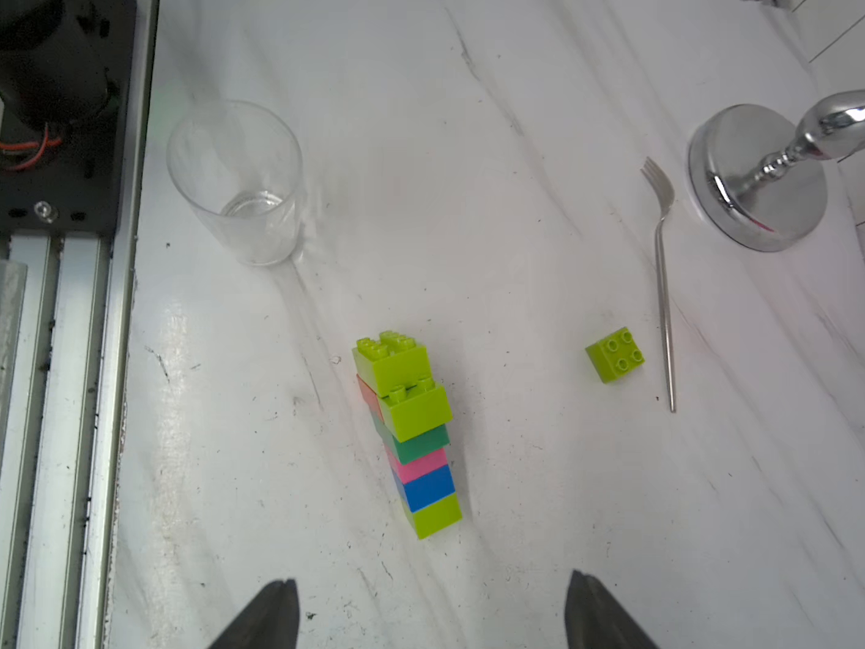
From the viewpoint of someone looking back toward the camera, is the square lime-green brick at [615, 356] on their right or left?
left
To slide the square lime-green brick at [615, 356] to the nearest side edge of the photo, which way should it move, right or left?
right
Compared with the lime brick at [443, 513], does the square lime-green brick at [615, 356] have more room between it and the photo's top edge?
no
